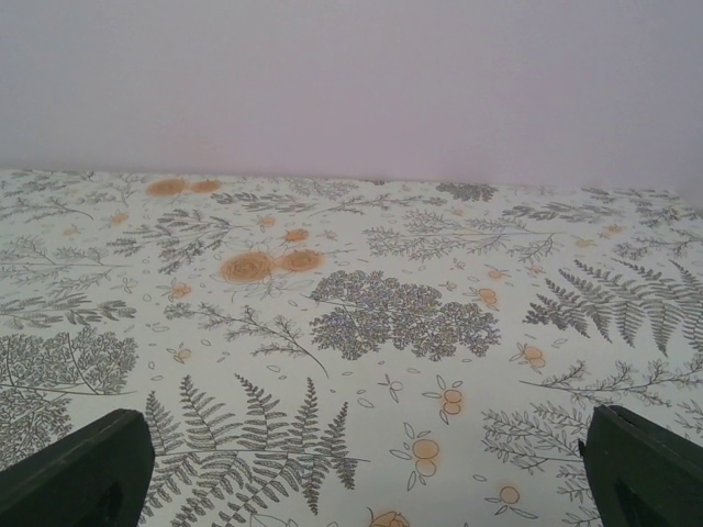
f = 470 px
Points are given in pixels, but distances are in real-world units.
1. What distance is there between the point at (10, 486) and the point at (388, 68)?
~42.1 cm
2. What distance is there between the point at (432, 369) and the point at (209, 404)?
~12.6 cm
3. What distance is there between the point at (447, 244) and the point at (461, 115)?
~13.7 cm
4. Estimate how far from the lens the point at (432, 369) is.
~27.2 cm
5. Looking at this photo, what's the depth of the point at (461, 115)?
~43.7 cm
